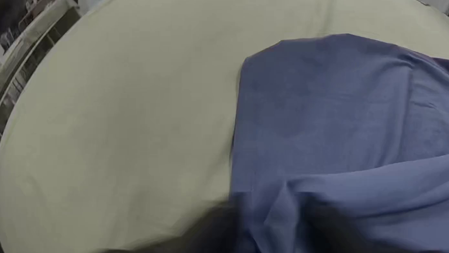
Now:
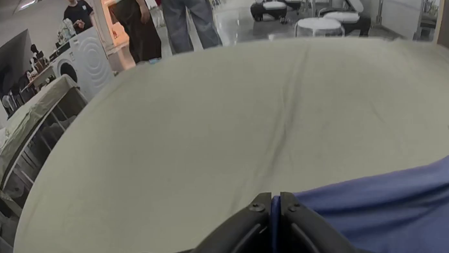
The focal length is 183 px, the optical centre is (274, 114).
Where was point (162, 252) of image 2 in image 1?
[128, 176]
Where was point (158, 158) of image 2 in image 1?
[148, 54]
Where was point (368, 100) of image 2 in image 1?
[406, 41]
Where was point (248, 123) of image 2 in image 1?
[271, 25]
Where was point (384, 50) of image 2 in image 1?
[419, 9]
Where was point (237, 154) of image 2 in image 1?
[254, 54]
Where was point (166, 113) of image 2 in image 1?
[168, 11]
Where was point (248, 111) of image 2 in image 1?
[272, 14]
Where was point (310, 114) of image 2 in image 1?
[346, 32]
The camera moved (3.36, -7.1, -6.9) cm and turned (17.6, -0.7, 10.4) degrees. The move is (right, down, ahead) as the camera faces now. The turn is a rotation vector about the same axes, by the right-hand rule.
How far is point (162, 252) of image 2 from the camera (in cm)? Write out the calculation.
Same point in image 1: (128, 176)
Lens distortion: too large to triangulate
Depth ≈ 17.5 cm
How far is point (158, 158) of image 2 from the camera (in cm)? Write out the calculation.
Same point in image 1: (148, 54)
Lens distortion: too large to triangulate
Depth ≈ 31.1 cm
